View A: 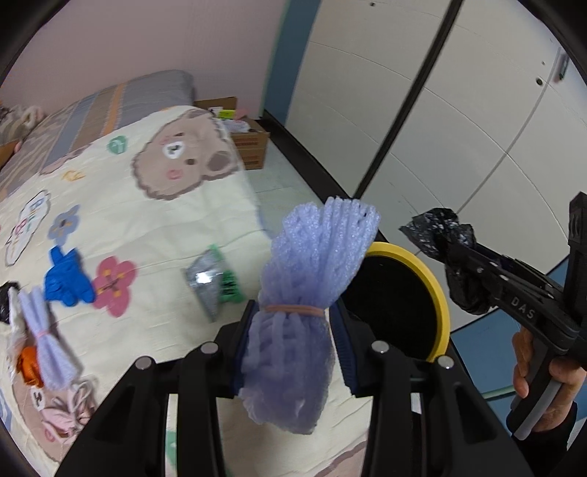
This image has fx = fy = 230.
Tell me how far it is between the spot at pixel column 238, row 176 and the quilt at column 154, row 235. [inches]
Roughly 6.0 in.

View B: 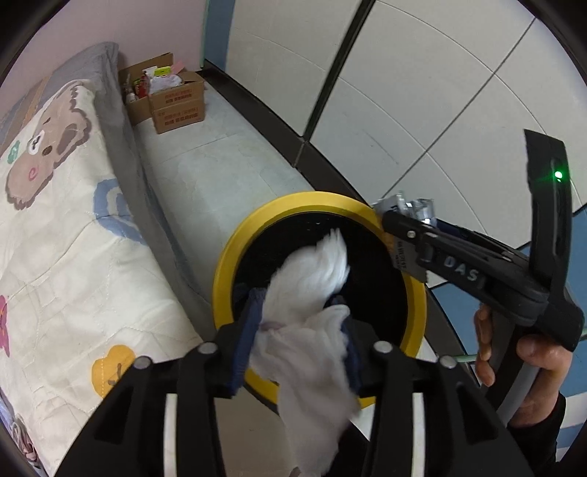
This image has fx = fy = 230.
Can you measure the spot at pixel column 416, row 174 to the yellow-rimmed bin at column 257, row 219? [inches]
Roughly 21.0 in.

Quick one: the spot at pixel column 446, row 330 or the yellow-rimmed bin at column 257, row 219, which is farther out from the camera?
The spot at pixel column 446, row 330.

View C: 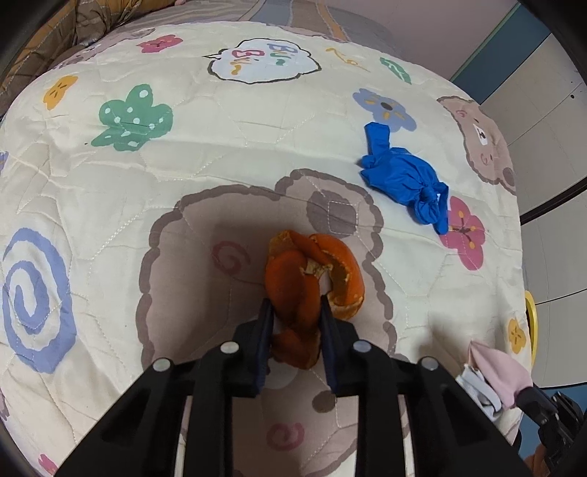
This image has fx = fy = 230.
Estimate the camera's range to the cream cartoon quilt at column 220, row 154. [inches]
Roughly 6.5 in.

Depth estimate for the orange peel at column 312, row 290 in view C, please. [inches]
Roughly 4.3 in.

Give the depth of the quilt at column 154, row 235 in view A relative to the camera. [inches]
Roughly 10.2 in.

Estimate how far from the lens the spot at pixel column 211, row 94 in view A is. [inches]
Roughly 49.0 in.

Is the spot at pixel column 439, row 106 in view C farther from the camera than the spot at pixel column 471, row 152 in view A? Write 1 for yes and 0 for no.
0

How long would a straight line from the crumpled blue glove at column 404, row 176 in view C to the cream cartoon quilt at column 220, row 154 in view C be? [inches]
Roughly 6.0 in.

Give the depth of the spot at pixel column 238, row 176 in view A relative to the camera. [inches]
Roughly 12.9 in.

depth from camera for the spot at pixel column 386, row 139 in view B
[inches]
Roughly 22.7 in.

